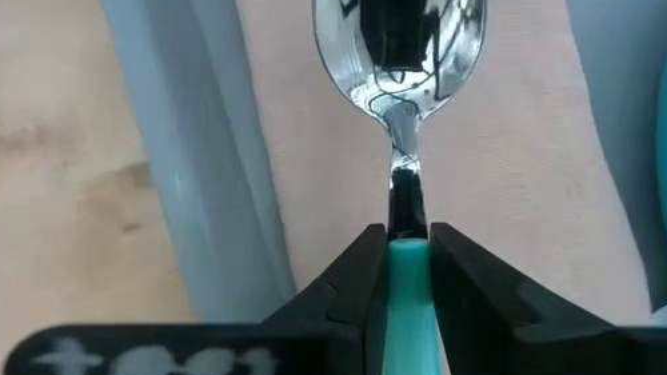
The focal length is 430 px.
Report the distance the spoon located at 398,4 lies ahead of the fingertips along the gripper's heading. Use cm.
0.6cm
